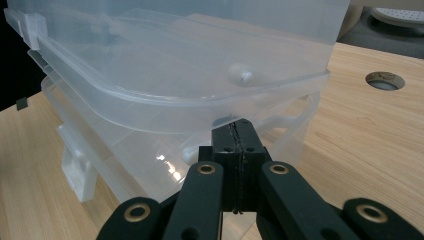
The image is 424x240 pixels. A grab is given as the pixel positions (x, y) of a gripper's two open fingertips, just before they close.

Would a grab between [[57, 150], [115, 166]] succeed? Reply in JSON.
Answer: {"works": true}

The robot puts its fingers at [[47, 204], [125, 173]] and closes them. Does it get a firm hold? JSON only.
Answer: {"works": false, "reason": "slips"}

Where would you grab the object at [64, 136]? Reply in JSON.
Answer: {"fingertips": [[53, 179], [112, 134]]}

